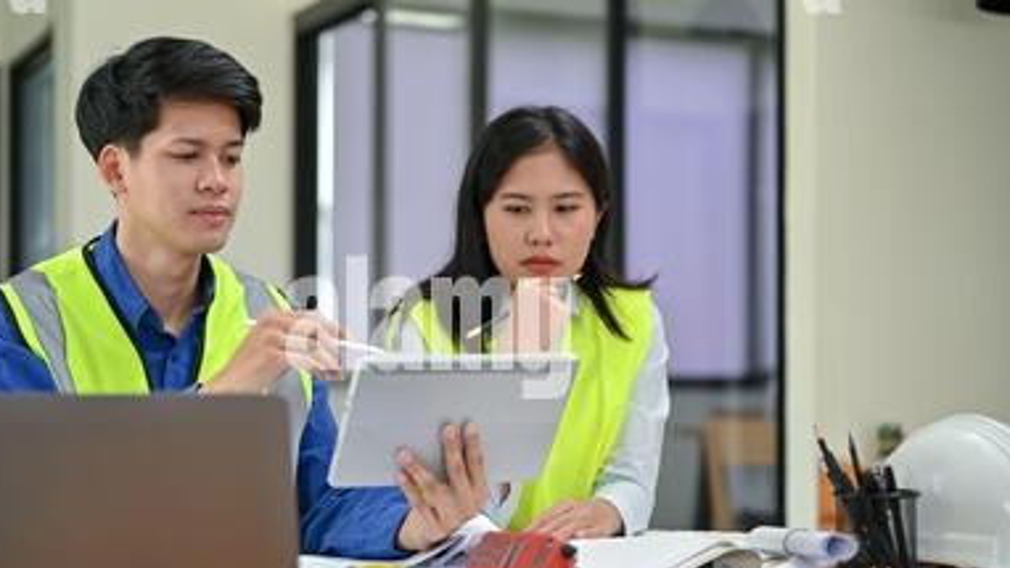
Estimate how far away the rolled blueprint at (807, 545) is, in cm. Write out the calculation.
Endpoints: (741, 542), (858, 550)
True size ~ 12.4 cm
Size in the image = sqrt((858 - 741)**2 + (550 - 542)**2) = 117 px
Focal length ~ 2510 px
Distance = focal length * true size / size in the image = 2510 * 12.4 / 117 = 266.0 cm
